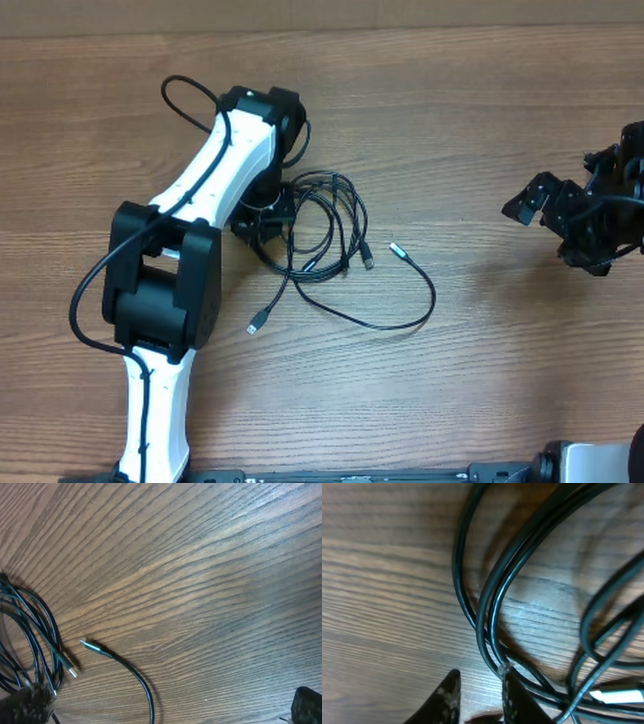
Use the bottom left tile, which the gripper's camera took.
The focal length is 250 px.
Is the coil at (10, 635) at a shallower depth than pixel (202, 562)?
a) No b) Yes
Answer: a
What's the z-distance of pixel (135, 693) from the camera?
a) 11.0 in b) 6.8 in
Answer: a
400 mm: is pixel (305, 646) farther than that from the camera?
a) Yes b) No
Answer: b
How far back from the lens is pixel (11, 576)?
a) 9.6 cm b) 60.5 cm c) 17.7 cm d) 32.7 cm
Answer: d
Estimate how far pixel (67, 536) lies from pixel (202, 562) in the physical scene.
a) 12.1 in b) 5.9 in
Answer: b
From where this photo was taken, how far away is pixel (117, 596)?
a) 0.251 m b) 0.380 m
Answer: a
